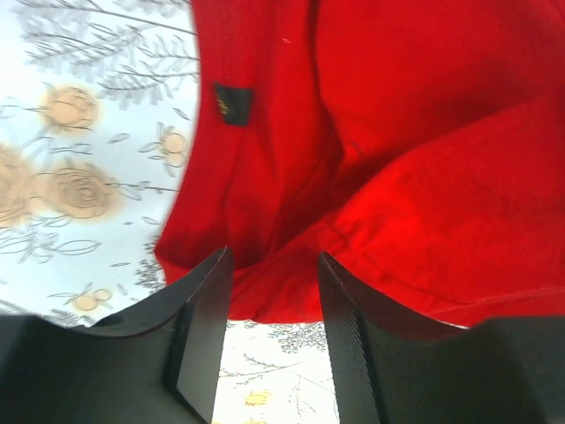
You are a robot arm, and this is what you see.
**In the direction the gripper is pointing, how far off is the floral table cover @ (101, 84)?
1: 2.1 in
2: 4.3 in**
1: 2.1 in

**At what distance from the camera does the red cloth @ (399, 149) appear?
1: 3.1 in
2: 13.2 in
3: 6.3 in
4: 27.4 in**
3: 6.3 in

**Determine the left-right offset of the red cloth from the fingertips.
1: 2.3 in right
2: 2.3 in left**
1: 2.3 in right

**In order to align with the floral table cover, should the arm translate left or right?
1: left
2: right**
1: left

